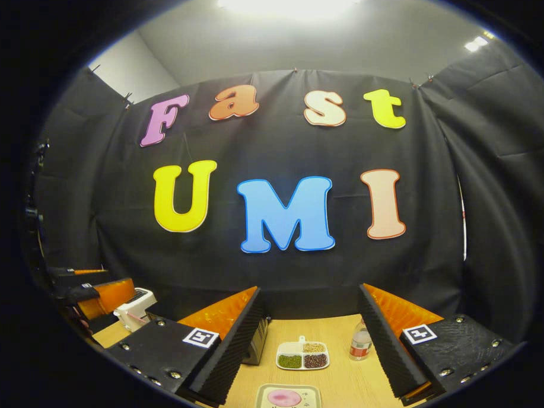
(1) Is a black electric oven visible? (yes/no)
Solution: no
